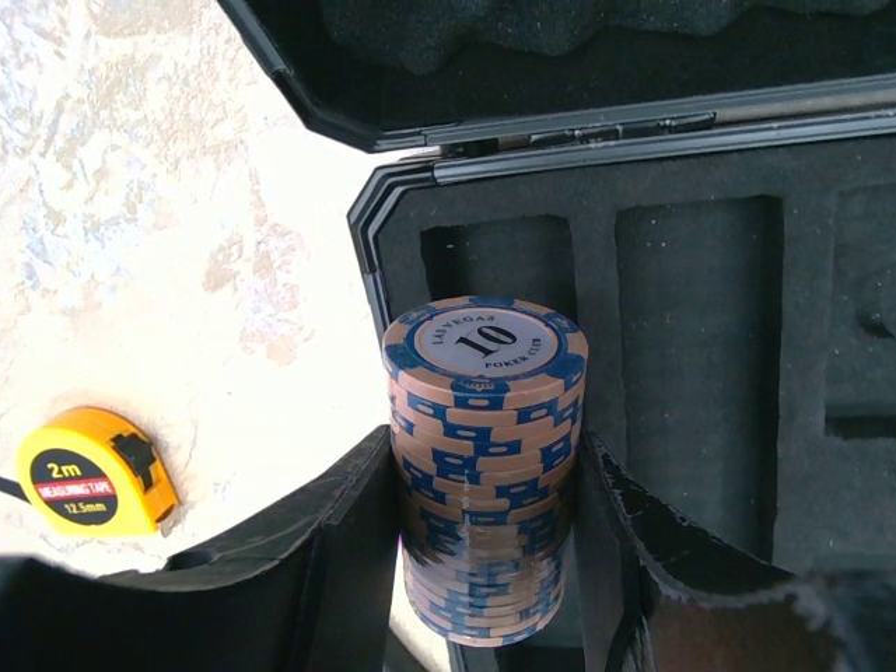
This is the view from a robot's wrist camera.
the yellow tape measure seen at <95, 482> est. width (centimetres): 6
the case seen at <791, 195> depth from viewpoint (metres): 0.14
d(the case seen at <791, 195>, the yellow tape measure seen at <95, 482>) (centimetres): 28
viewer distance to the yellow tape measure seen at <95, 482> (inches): 10
